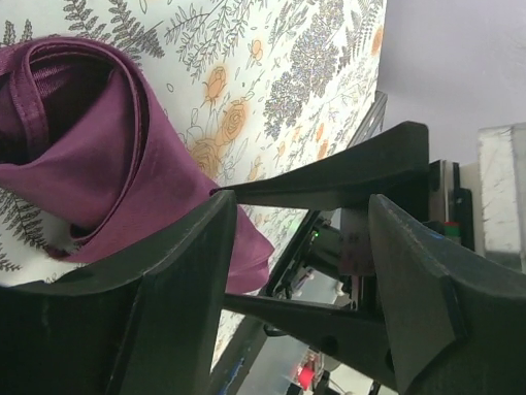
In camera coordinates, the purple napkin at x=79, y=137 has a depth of 0.136 m.
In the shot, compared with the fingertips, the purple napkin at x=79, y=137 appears higher.
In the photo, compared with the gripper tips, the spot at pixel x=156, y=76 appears higher.
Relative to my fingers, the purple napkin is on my left.
